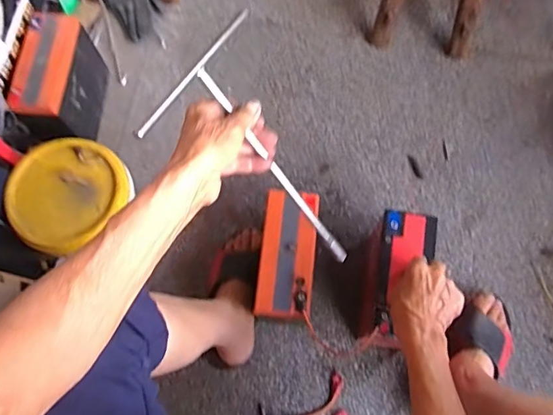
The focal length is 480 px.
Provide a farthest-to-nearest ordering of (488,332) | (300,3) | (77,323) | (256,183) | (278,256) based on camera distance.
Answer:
1. (300,3)
2. (256,183)
3. (488,332)
4. (278,256)
5. (77,323)

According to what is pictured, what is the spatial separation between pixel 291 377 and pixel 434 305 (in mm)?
340

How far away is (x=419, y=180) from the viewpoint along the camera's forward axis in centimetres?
88.9

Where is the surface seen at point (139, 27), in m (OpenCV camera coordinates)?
(-0.278, -0.363, 0.975)

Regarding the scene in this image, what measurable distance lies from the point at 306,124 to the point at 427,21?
35.3 cm

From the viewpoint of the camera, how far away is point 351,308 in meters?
0.825

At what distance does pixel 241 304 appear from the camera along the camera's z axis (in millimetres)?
721

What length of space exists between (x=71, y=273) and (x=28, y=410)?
95mm

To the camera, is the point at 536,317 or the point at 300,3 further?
the point at 300,3

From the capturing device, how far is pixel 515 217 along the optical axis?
0.863 meters

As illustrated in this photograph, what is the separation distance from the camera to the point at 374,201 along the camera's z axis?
876 millimetres

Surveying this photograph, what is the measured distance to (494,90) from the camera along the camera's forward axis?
94.3cm

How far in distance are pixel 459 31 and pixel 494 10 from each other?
18.6 cm

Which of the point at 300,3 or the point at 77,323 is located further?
the point at 300,3

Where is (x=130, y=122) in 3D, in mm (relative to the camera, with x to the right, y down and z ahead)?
(-285, -167, 942)

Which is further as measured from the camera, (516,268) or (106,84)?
(106,84)

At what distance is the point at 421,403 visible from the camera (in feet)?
1.534

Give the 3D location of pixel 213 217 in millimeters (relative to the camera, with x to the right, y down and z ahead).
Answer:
(-116, 18, 883)

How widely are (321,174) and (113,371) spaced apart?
1.920 feet

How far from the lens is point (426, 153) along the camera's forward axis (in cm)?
90.4

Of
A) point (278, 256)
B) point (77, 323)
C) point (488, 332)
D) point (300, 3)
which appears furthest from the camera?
point (300, 3)

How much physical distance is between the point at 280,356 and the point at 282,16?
679mm

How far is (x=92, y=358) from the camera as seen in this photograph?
365 millimetres
